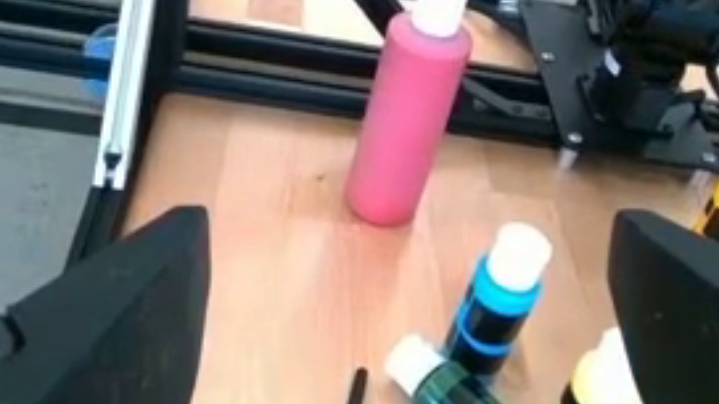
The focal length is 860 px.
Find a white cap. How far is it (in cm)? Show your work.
Location: (522, 252)
Opposite edges: (503, 288), (533, 227)
Size in pixels = sqrt((533 - 503)^2 + (288 - 227)^2) = 68 px
Physical size ≈ 3.4 cm
Depth = focal length * physical size / size in pixels = 860 * 3.4 / 68 = 43.0 cm
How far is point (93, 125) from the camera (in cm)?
182.3
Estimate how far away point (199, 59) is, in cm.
64.4
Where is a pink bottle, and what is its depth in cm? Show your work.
Location: (429, 43)
Opposite edges: (371, 90), (446, 115)
Size in pixels = sqrt((446 - 371)^2 + (115 - 90)^2) = 79 px
Physical size ≈ 4.6 cm
Depth = focal length * physical size / size in pixels = 860 * 4.6 / 79 = 50.1 cm
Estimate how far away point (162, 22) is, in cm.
58.5
